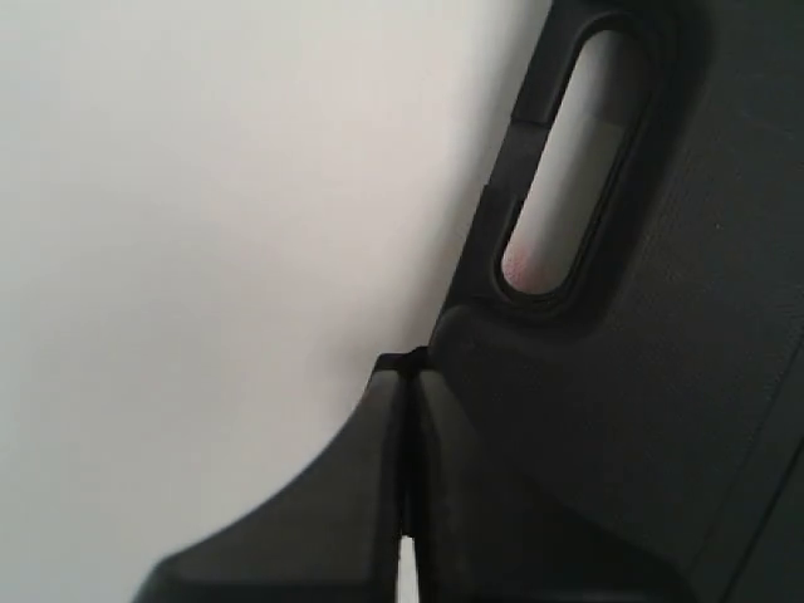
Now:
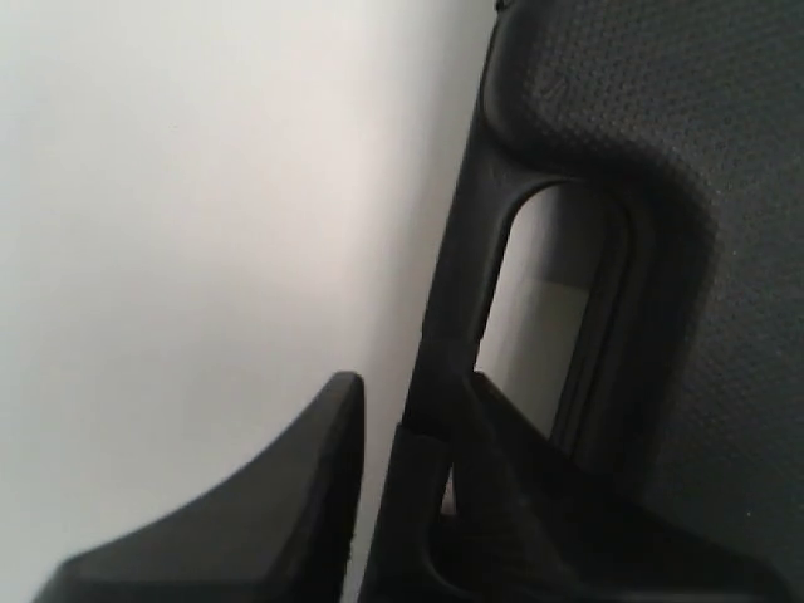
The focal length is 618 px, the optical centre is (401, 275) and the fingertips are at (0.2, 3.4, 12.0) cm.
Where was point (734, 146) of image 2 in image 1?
out of view
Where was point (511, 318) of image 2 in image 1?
[568, 148]
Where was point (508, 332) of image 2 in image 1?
[563, 159]
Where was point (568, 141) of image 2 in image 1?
out of view
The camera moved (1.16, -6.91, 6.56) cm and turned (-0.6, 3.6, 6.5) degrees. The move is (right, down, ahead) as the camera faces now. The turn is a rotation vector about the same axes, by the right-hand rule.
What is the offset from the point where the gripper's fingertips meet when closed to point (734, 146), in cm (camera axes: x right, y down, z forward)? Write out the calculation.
Same point in image 1: out of view, so can't triangulate
Estimated depth ≈ 10.4 cm
Right of the camera = (x - centre x) · depth / focal length = (734 - 401) · 10.4 / 618 = 5.6 cm
Down from the camera = (y - centre y) · depth / focal length = (146 - 275) · 10.4 / 618 = -2.2 cm
Offset = (right, down, depth) - fingertips = (5.6, -2.2, 10.4) - (0.2, 3.4, 12.0) = (5.4, -5.6, -1.6) cm
If I closed now, would that point be between the fingertips? no
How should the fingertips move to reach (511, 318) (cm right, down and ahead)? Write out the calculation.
Same point in image 1: (568, 148)
Lens distortion: small
Without the rotation = (568, 148) rotated by (0.6, -3.6, -6.5) degrees = (512, 127)
Shift in y = 127 - 318 = -191 px
Pixels from centre = 127 - 275 = -148 px
Depth = (focal length · move down - pixels from centre · move ahead) / shift = (618 · (-6.91) - (-148) · 6.56) / (-191) = (-4270.38 - (-970.88)) / (-191) = -3299.5 / (-191) = 17.3 cm
Right of the camera = (x - centre x) · depth / focal length = (511 - 401) · 17.3 / 618 = 3.1 cm
Down from the camera = (y - centre y) · depth / focal length = (318 - 275) · 17.3 / 618 = 1.2 cm
Offset = (right, down, depth) - fingertips = (3.1, 1.2, 17.3) - (0.2, 3.4, 12.0) = (2.9, -2.2, 5.3) cm
If I closed now, would that point be between the fingertips? no
